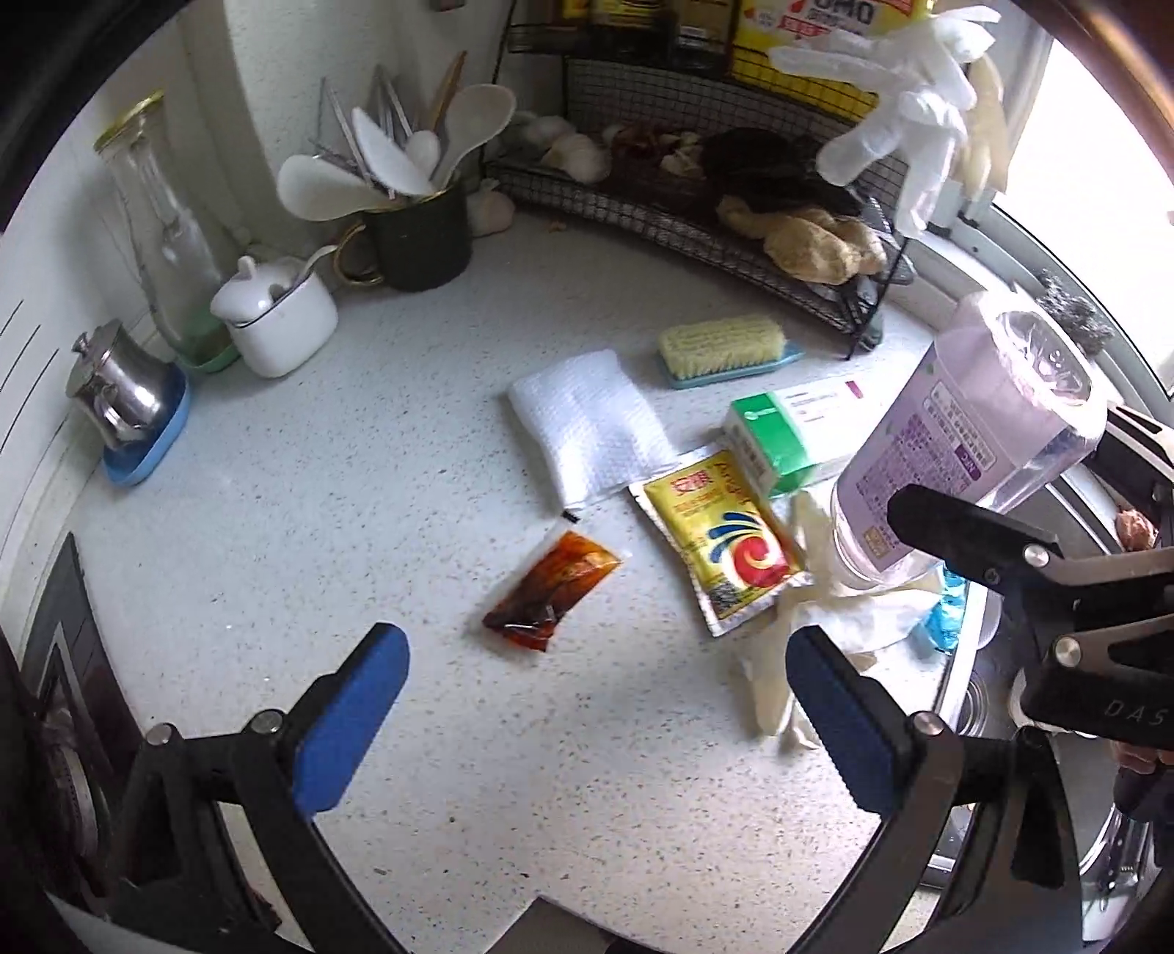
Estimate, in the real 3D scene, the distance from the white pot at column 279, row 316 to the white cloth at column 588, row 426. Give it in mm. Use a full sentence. The distance separating the white pot at column 279, row 316 and the white cloth at column 588, row 426 is roughly 239mm.
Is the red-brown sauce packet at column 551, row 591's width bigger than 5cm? no
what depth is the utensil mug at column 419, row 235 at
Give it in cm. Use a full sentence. Relative to the camera, the utensil mug at column 419, row 235 sits at a depth of 28.7cm.
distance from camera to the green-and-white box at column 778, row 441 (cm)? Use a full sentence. The green-and-white box at column 778, row 441 lies at roughly 24.1cm from the camera.
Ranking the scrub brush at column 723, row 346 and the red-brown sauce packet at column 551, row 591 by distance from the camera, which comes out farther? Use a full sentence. Between the red-brown sauce packet at column 551, row 591 and the scrub brush at column 723, row 346, the one that lies farther from the camera is the scrub brush.
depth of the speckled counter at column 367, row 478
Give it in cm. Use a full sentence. In camera coordinates, the speckled counter at column 367, row 478 has a depth of 25.3cm.
